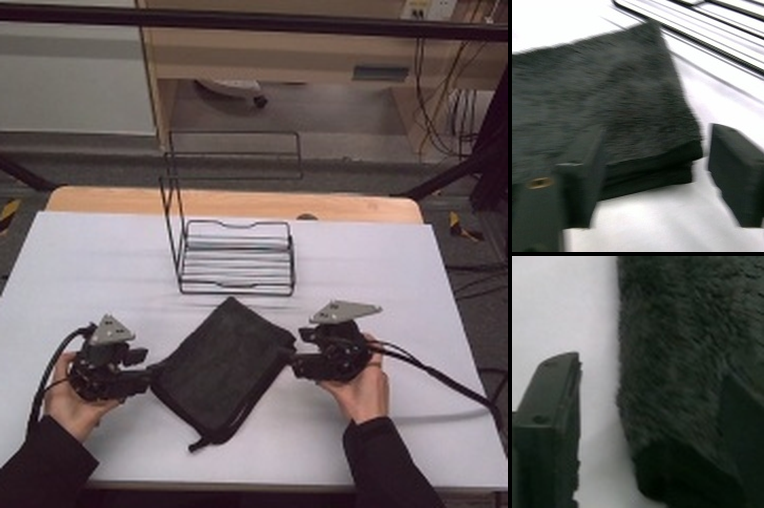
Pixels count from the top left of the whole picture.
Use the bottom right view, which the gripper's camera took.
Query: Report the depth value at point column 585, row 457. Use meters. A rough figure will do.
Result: 0.14
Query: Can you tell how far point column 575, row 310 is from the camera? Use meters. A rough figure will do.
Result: 0.16
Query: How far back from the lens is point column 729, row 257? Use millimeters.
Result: 169
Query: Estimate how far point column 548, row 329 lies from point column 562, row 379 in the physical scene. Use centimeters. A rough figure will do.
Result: 7
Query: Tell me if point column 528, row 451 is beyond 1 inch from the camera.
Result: yes
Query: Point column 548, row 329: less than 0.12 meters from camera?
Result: no
